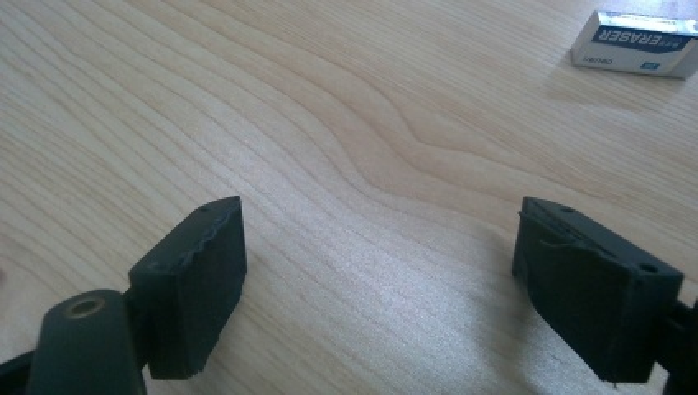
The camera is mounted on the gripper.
Tell me how far into the scene the eraser at x=639, y=43 sits, measured from the camera. Roughly is fine. -> 5 in.
is the spot at x=476, y=300 more distant from the lens than the spot at x=674, y=71 -> No.
Where along the depth axis is the spot at x=430, y=48, counting from the camera? Roughly is fine. -> 6 in.
Distance of the spot at x=377, y=181 from the lens? Roughly is fine. -> 5 in.
Range to the spot at x=116, y=148? Roughly is fine. -> 5 in.
